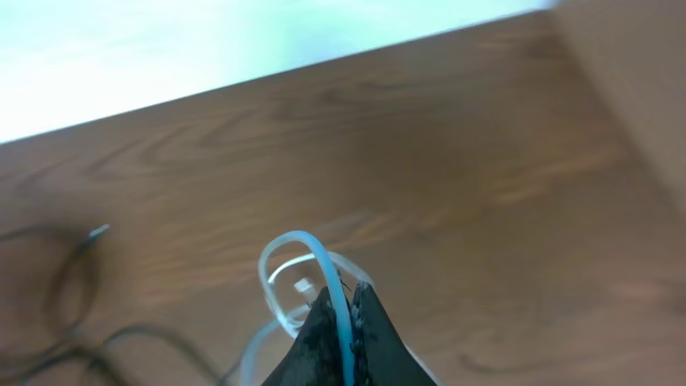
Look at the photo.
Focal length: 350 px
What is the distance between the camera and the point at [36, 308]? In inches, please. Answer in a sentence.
In camera coordinates, the point at [36, 308] has a depth of 19.9 inches.
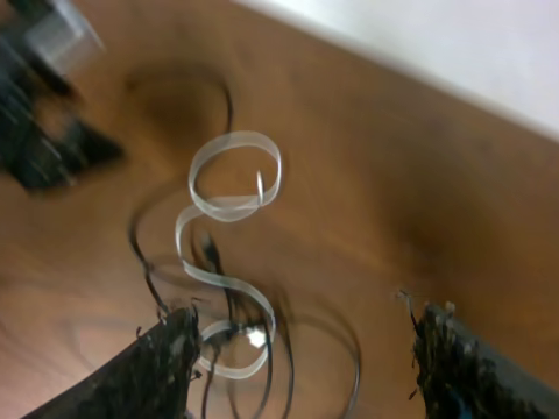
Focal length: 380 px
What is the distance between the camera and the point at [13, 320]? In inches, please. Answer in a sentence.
In camera coordinates, the point at [13, 320] has a depth of 18.2 inches.
